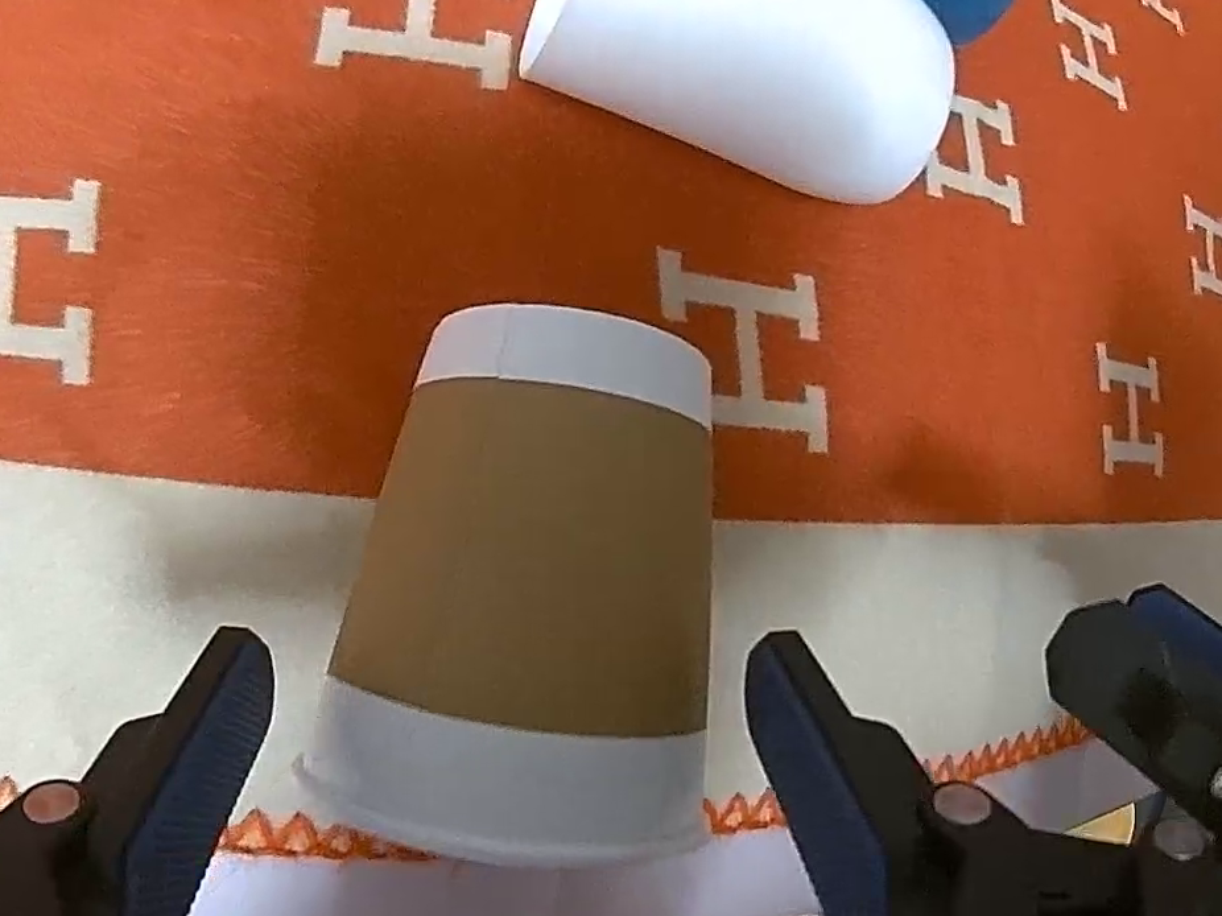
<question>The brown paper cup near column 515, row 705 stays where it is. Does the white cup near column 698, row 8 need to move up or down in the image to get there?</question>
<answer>down</answer>
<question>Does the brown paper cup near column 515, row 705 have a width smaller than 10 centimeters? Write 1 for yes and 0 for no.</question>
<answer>1</answer>
